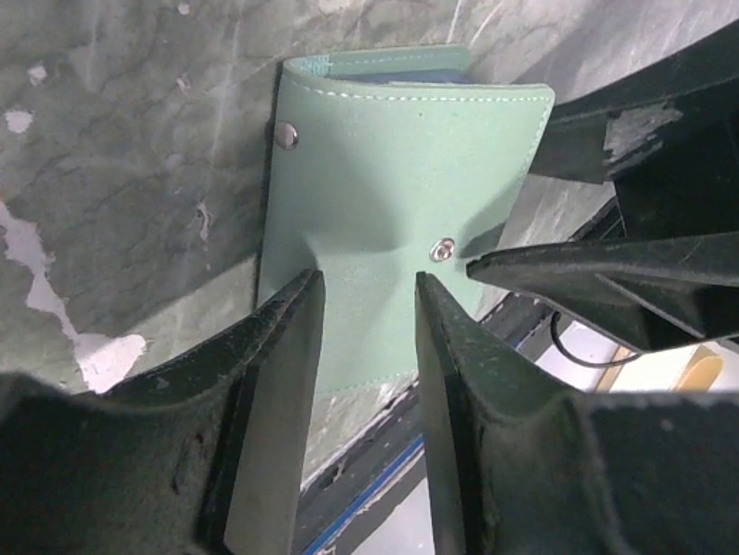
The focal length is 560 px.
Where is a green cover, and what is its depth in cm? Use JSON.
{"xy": [399, 168], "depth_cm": 14.2}
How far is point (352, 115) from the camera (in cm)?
12.7
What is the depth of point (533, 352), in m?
0.416
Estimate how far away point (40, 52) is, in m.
0.093
